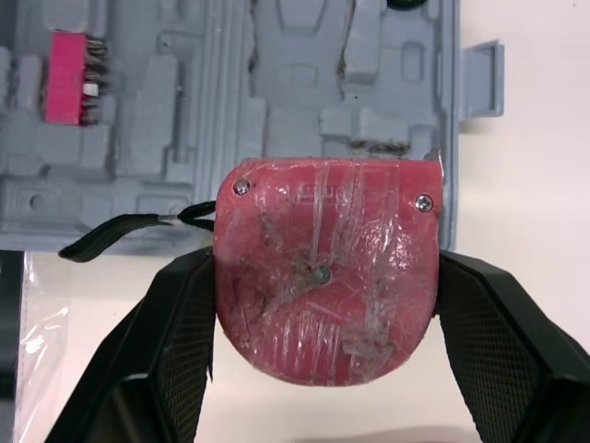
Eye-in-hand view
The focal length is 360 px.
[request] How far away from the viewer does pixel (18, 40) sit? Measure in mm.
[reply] 183
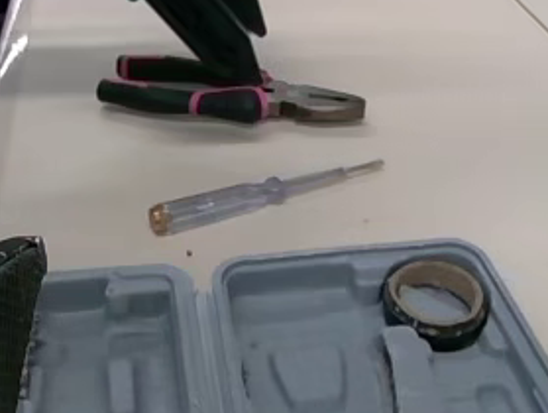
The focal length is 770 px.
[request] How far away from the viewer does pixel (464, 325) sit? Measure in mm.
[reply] 306
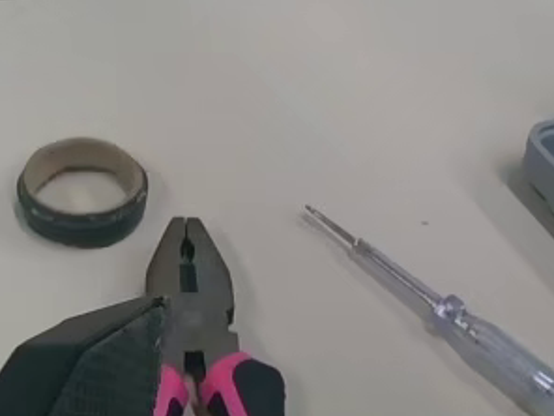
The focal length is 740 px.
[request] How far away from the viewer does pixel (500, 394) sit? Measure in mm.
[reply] 212
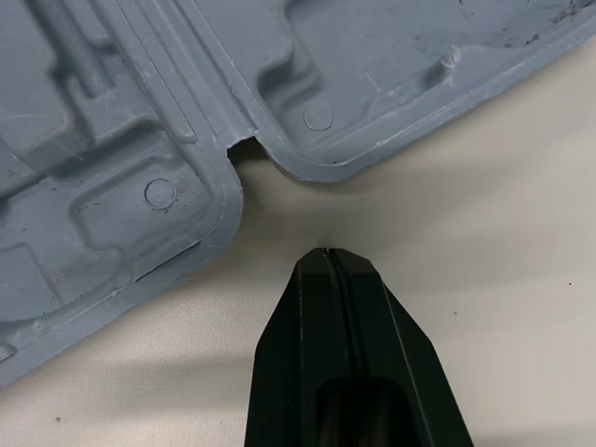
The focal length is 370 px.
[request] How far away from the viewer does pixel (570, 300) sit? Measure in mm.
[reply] 105
